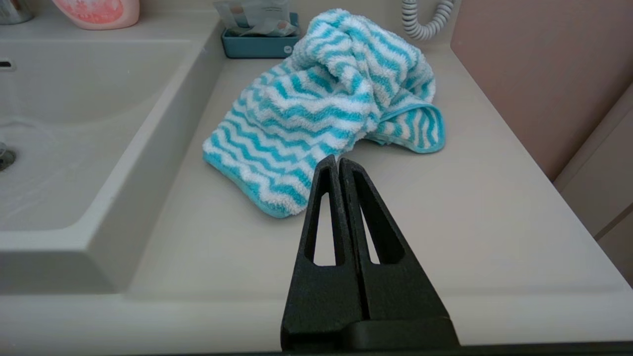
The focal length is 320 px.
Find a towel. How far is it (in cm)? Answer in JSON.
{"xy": [346, 93], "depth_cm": 27.1}
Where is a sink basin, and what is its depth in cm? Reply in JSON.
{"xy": [106, 92], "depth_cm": 42.7}
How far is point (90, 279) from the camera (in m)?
0.213
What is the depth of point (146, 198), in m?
0.266
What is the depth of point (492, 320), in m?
0.216
